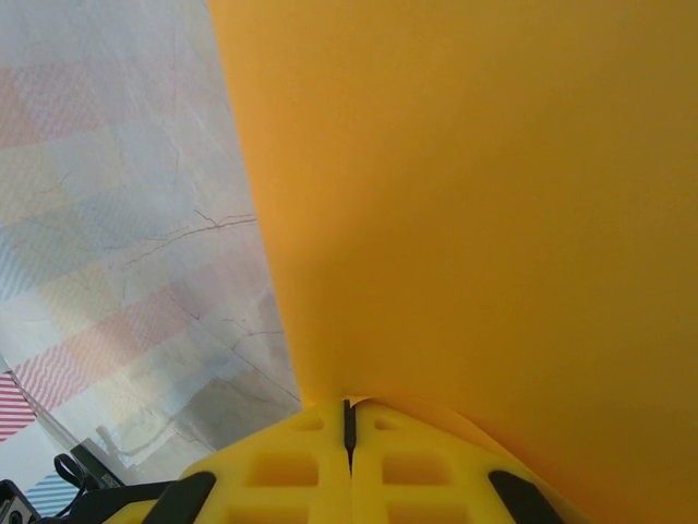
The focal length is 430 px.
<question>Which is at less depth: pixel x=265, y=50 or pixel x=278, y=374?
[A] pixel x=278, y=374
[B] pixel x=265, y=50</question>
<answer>B</answer>
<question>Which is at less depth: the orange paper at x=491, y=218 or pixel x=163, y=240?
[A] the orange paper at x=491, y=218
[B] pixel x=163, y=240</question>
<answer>A</answer>
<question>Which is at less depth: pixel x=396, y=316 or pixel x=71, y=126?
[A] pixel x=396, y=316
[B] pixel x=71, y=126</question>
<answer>A</answer>
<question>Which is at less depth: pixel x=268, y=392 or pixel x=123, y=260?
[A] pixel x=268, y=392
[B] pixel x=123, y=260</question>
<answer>A</answer>
